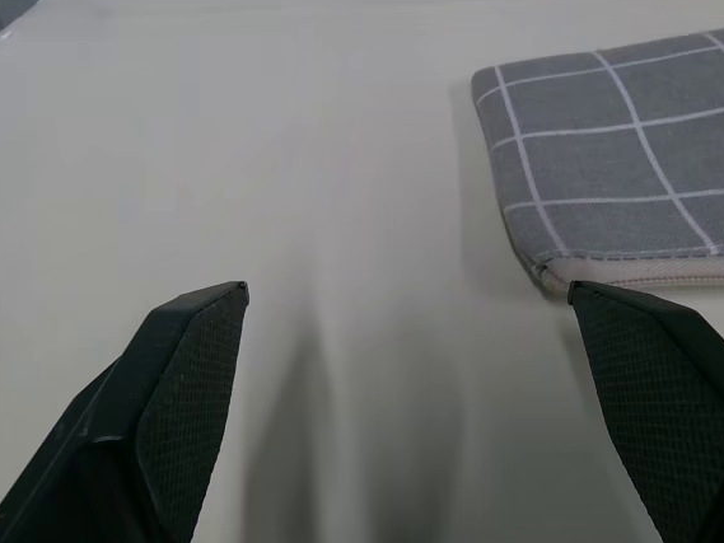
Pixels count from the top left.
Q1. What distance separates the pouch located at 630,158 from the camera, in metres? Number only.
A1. 0.157

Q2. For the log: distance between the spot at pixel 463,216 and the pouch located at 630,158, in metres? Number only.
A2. 0.055

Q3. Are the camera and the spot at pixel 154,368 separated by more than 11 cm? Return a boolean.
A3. False

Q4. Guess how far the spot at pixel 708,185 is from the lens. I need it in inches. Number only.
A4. 5.7

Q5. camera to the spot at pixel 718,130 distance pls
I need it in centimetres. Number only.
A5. 15.8

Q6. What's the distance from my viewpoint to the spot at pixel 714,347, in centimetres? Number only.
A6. 6.8

